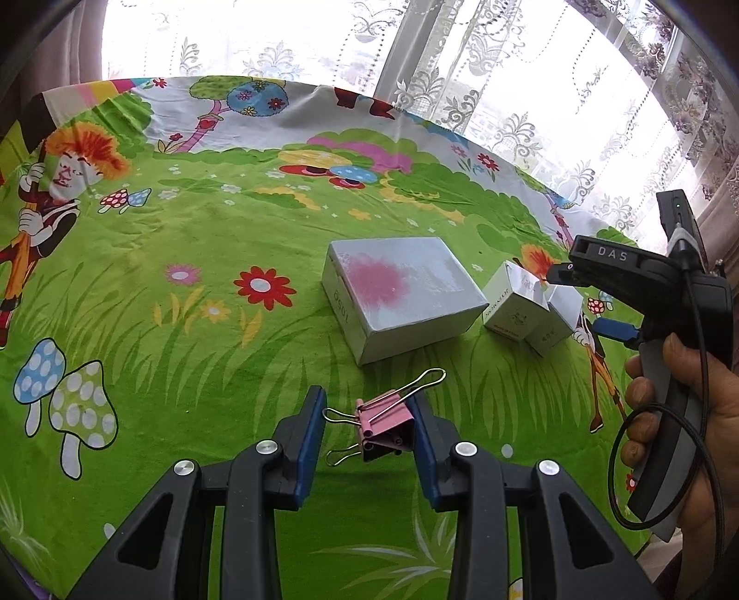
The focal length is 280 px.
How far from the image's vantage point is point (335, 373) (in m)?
0.153

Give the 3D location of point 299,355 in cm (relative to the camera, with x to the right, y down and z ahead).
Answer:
(-3.6, 2.0, 15.3)

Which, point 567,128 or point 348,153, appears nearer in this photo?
point 348,153

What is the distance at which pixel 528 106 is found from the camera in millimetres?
350

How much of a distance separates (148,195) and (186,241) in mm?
92

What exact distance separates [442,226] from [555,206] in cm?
34.0

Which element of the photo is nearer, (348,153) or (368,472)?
(368,472)

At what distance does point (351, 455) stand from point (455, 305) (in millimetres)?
101

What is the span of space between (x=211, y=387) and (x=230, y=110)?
401 mm

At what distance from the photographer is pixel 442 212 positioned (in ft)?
0.984

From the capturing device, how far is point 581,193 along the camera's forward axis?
457 mm

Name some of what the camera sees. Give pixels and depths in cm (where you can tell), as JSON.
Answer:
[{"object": "pink binder clip", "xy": [386, 422]}, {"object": "black cable", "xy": [618, 461]}, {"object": "pink blotch", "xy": [374, 280], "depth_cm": 15.4}, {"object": "cartoon cloth", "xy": [184, 240], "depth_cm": 17.3}]

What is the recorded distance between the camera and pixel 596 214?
499 mm

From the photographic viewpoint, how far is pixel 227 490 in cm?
6.1

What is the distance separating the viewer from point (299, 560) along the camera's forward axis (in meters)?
0.092

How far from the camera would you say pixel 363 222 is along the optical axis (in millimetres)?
244

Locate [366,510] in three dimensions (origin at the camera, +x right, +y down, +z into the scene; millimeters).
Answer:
(1, 92, 115)

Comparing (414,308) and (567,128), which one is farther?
(567,128)
